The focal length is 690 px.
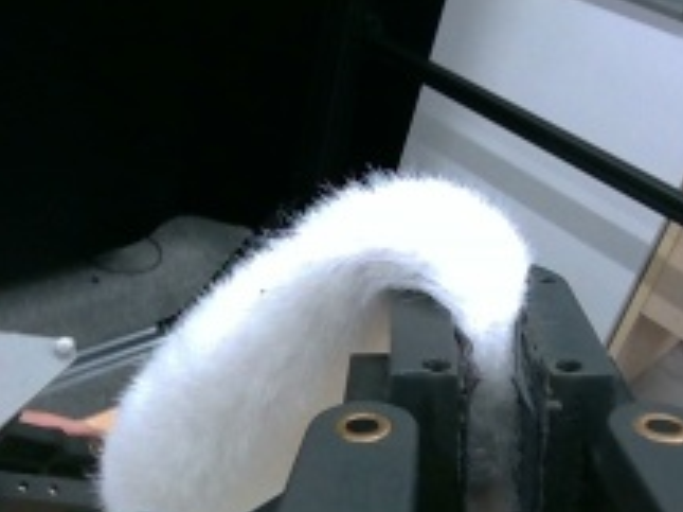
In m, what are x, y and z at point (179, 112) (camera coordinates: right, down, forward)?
(-0.361, -0.323, 1.620)

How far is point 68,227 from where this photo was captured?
1624mm

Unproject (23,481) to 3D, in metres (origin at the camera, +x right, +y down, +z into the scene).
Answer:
(-0.109, 0.078, 0.249)

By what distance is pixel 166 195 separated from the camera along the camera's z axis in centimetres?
175.1

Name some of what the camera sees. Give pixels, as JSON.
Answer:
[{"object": "white fabric", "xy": [268, 354]}]

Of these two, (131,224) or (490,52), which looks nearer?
(490,52)

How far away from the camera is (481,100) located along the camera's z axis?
1262mm

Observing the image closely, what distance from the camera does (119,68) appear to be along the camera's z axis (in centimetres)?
146.4

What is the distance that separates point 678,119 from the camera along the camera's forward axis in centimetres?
124.8

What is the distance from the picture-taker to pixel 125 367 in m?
1.530

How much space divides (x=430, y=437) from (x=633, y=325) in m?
1.539

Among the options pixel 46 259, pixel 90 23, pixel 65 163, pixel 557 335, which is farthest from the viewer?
pixel 46 259

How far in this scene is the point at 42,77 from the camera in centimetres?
137.7

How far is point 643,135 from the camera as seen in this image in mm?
1309

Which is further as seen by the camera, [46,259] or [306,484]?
[46,259]

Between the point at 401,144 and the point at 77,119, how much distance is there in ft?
2.237

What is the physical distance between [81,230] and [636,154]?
1.230m

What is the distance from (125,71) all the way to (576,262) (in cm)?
103.9
